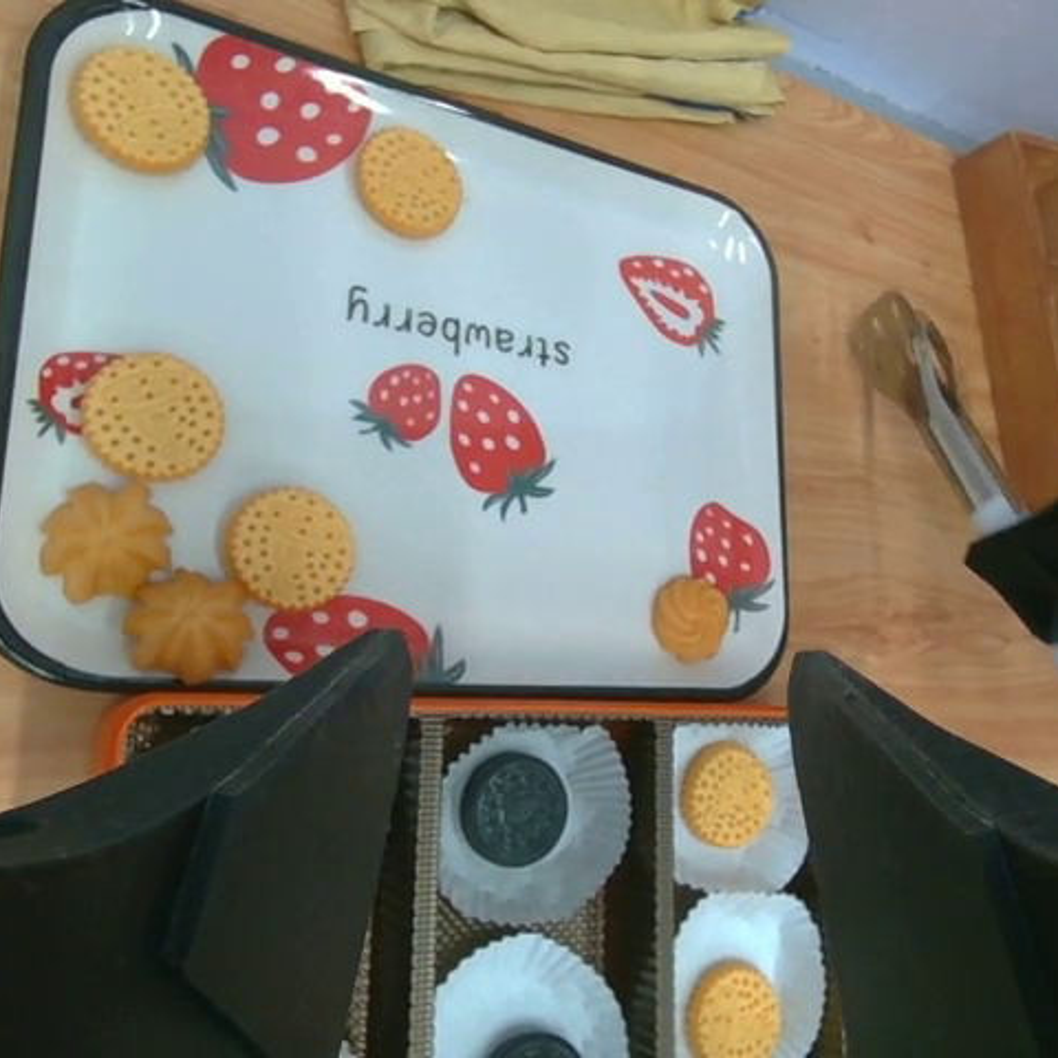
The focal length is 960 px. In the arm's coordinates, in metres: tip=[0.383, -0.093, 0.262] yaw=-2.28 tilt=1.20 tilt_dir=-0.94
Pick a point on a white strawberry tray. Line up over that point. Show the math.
White strawberry tray: pixel (503, 380)
Where the gripper would land: (253, 728)
Error right in the image ~ 0.092 m
Error up in the image ~ 0.160 m
Image right, in the arm's axes = (cos(yaw), sin(yaw)) = (cos(-2.28), sin(-2.28)) = (-0.651, -0.759)
Image up, in the arm's axes = (-sin(yaw), cos(yaw)) = (0.759, -0.651)
Move = error right * image right + error up * image up = 0.092 * (-0.651, -0.759) + 0.160 * (0.759, -0.651) = (0.062, -0.174) m
Goal = tip + move = (0.383, -0.093) + (0.062, -0.174) = (0.445, -0.267) m
Distance to move = sqrt(0.062**2 + (-0.174)**2) = 0.185 m
Already lined up (within 0.02 m)? 0.185 >= 0.02, so no
